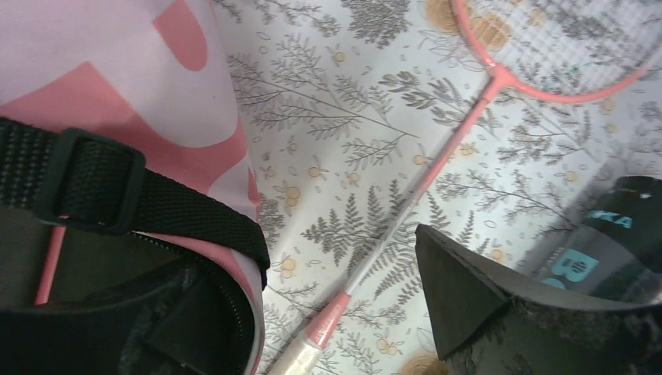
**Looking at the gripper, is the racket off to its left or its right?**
Right

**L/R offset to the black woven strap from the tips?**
Left 1.7 in

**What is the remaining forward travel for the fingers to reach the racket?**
7.6 in

